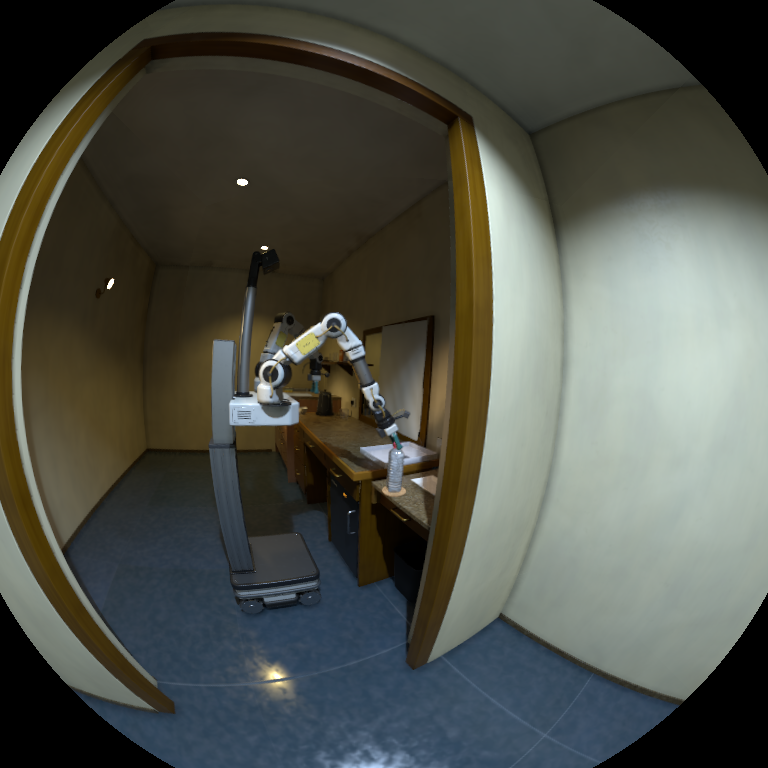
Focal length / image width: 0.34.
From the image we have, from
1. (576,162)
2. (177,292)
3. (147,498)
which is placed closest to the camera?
(576,162)

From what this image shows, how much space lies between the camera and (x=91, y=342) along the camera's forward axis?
3.855ft

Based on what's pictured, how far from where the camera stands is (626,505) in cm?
55.2

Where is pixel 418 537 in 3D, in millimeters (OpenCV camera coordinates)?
(202, 900, 1357)

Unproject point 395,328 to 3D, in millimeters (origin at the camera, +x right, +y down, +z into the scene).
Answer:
(81, -389, 1818)

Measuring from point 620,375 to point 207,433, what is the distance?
394.7 cm

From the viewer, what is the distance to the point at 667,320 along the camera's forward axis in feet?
1.515

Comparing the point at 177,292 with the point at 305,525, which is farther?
the point at 177,292

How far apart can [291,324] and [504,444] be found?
1.096 m

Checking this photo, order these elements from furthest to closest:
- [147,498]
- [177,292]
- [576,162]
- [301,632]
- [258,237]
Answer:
[177,292]
[258,237]
[147,498]
[301,632]
[576,162]

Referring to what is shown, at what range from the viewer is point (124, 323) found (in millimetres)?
1765

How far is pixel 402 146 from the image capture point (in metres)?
1.053

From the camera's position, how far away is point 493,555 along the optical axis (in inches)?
28.11

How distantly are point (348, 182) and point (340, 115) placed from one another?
611 mm

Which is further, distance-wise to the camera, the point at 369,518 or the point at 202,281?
the point at 202,281

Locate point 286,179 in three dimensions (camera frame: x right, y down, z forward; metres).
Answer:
(-0.665, -1.394, 1.330)

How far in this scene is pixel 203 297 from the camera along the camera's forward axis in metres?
2.758

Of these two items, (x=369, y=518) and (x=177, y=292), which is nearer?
(x=369, y=518)

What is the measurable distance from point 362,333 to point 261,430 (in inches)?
81.93

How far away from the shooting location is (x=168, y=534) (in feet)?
3.953

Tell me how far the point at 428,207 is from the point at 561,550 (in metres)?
2.077

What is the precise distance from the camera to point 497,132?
61.5 cm

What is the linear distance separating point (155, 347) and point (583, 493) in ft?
13.686
